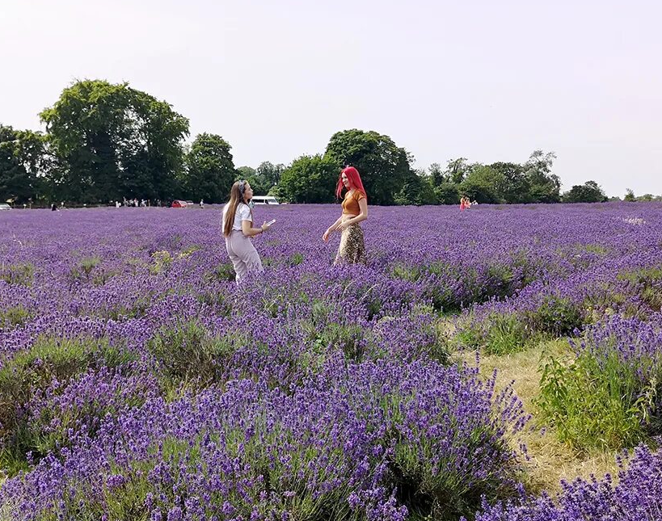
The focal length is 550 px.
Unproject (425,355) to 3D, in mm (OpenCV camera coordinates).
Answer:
(577, 578, 3418)

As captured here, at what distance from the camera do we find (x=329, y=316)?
3740 mm

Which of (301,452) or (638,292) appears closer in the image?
(301,452)

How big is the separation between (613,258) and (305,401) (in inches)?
196

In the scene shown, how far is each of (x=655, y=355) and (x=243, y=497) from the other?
2.17 m

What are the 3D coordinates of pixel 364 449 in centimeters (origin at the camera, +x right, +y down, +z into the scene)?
(13, 71, 210)

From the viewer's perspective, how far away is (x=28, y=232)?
1203cm

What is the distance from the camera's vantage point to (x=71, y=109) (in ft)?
131

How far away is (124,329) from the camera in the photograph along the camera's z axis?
3.26 metres

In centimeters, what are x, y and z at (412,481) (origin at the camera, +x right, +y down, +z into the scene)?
(32, 88, 224)

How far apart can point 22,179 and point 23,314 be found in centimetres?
4631

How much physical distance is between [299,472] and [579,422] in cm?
167

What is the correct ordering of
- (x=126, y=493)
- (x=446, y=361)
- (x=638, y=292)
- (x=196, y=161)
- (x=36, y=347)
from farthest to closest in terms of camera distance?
1. (x=196, y=161)
2. (x=638, y=292)
3. (x=446, y=361)
4. (x=36, y=347)
5. (x=126, y=493)

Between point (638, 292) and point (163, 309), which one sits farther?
point (638, 292)

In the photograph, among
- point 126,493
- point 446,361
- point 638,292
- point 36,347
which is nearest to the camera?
point 126,493

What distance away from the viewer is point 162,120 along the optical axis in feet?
142

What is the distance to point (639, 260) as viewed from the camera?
5.46 meters

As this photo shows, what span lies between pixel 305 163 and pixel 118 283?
42231 millimetres

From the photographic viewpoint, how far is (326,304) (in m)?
4.03

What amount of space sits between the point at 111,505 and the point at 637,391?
96.2 inches

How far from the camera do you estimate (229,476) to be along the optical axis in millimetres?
1753

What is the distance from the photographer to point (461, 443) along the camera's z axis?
2.18 meters

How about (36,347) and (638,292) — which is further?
(638,292)
